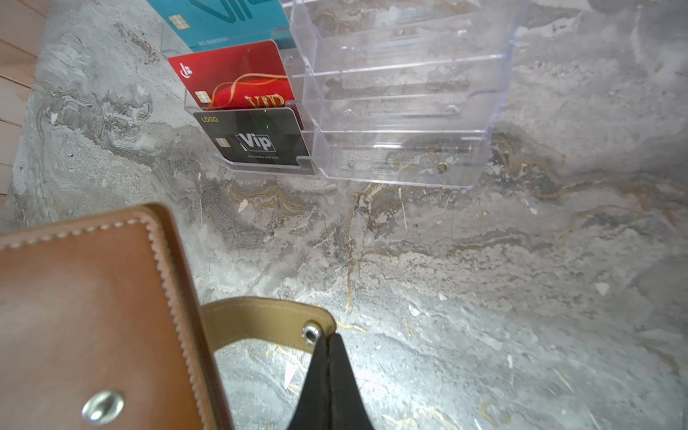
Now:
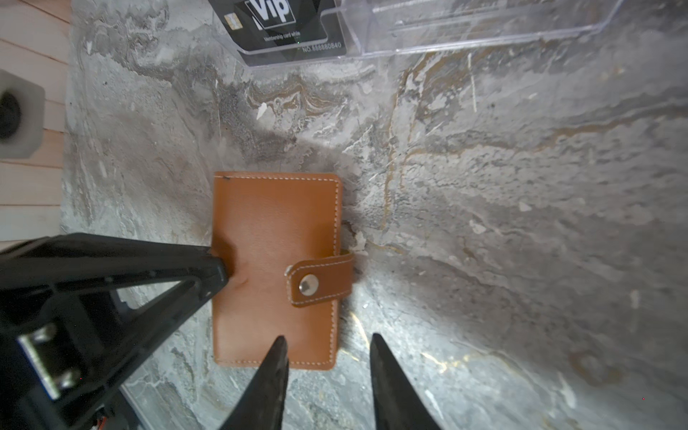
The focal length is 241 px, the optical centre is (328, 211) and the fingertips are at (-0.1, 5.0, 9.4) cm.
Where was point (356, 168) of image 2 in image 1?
[324, 261]
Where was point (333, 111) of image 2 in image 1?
[305, 214]
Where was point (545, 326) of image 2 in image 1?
[463, 384]
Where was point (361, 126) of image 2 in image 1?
[327, 228]
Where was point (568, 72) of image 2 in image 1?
[457, 210]
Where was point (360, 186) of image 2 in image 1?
[328, 275]
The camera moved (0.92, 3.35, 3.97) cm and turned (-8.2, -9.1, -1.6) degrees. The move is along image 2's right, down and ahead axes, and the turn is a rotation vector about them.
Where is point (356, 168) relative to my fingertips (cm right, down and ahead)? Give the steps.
Match in image 1: (324, 261)
Lens distortion: small, but non-square pixels can throw off triangulation
Depth: about 14.2 cm
Right of the camera = (x - centre x) * depth / focal length = (356 - 328) * 14.2 / 241 = 1.6 cm
Down from the camera = (y - centre y) * depth / focal length = (168 - 211) * 14.2 / 241 = -2.5 cm
From the fingertips = (right, down, depth) - fingertips = (1.6, -2.5, 14.2) - (-0.1, 5.0, 9.4) = (1.7, -7.5, 4.8) cm
Between the fingers? no
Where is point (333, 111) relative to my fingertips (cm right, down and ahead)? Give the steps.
Match in image 1: (305, 214)
Lens distortion: small, but non-square pixels can throw off triangulation
Depth: about 15.0 cm
Right of the camera: about 0.4 cm
Down from the camera: about -5.8 cm
From the fingertips = (right, down, depth) - fingertips = (0.4, -5.8, 15.0) - (-0.1, 5.0, 9.4) = (0.5, -10.8, 5.6) cm
Between the fingers? no
